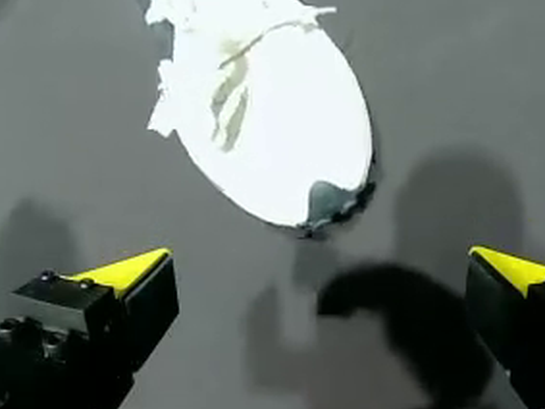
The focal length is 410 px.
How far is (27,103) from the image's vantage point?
1.106 feet

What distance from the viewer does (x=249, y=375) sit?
0.24 metres

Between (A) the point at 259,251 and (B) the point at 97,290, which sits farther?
(A) the point at 259,251

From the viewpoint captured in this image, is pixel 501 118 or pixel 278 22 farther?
pixel 501 118

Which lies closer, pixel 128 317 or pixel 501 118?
pixel 128 317

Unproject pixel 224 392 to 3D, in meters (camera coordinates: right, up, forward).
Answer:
(-0.033, -0.122, 0.242)

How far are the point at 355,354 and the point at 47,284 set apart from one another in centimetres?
18.2

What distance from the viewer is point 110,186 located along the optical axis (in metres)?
0.29

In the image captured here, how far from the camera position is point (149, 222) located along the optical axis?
0.27m

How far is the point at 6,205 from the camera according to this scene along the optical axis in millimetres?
326

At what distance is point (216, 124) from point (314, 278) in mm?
104

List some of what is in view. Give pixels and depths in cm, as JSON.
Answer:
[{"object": "shoe", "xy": [245, 53], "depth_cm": 18.6}]

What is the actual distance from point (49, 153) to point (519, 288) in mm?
347

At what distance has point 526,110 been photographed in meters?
0.21

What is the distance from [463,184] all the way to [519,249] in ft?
0.17

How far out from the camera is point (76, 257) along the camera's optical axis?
290 mm

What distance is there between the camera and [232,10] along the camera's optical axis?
18.1 centimetres

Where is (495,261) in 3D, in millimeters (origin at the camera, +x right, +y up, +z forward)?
(61, -19, 102)
